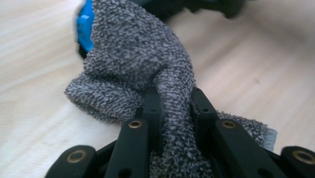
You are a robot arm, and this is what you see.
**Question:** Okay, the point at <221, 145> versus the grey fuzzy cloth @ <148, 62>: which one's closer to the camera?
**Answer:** The point at <221, 145>.

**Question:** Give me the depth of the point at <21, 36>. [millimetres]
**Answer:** ~131 millimetres.

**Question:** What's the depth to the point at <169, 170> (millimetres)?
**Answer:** ~72 millimetres.

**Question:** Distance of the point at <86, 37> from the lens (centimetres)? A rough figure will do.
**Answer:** ~12 centimetres.

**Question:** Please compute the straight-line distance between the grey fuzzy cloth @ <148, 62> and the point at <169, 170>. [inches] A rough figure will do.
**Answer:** ~2 inches.

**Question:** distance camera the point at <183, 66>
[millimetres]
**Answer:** ~93 millimetres.

